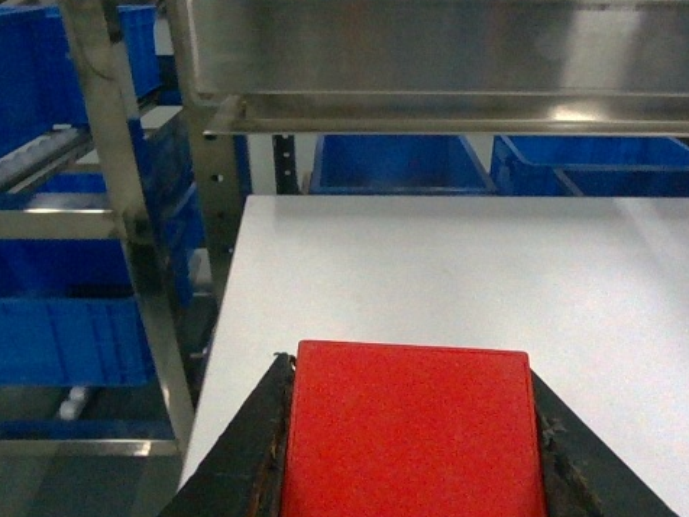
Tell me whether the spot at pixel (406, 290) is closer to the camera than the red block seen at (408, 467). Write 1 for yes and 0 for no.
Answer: 0
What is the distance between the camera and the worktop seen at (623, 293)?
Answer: 17.0 inches
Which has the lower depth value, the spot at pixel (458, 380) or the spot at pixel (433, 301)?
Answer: The spot at pixel (458, 380)
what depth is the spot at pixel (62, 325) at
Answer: 35.4 inches
